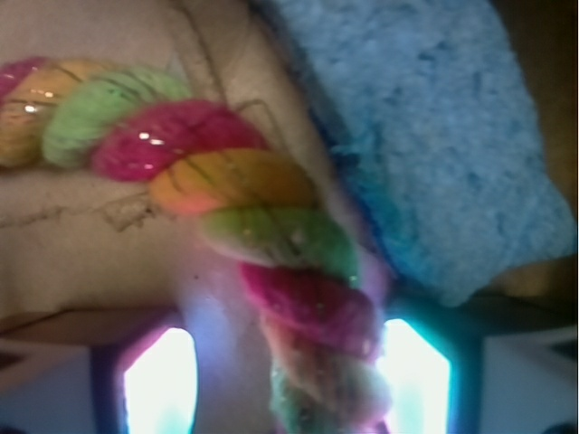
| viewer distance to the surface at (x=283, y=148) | 6.4 cm |
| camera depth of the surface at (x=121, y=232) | 6.5 cm |
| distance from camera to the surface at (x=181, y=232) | 6.6 cm |
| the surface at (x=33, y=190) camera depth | 6.2 cm |
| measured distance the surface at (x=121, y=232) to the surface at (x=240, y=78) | 4.2 cm |
